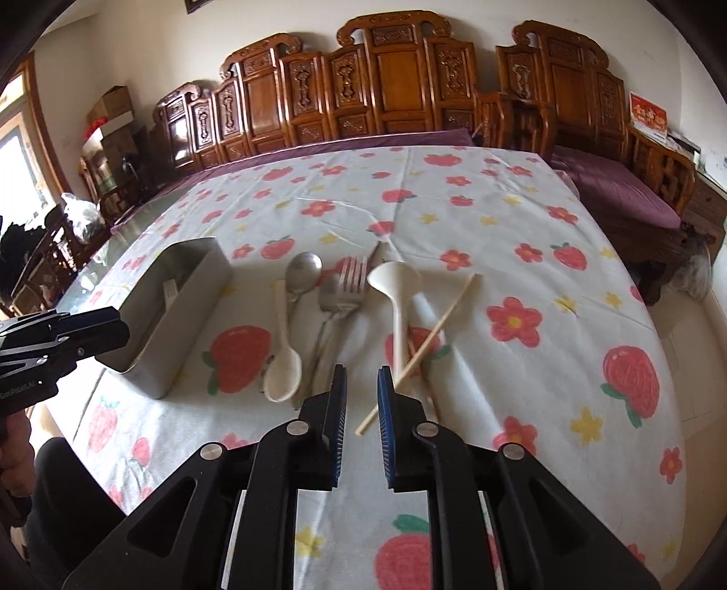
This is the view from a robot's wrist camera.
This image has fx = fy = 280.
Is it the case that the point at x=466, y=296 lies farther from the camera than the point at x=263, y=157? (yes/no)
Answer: no
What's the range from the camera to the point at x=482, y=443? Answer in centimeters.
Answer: 16.6 cm or so.
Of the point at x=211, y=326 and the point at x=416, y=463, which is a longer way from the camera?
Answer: The point at x=211, y=326 sits farther back.
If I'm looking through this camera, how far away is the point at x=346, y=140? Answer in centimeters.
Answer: 109.3 cm from the camera.
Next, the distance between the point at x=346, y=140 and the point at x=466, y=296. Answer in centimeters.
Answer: About 112.2 cm apart.
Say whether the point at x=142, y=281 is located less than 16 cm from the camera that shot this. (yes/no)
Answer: no
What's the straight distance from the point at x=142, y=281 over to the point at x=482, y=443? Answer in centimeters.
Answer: Straight line: 43.0 cm.
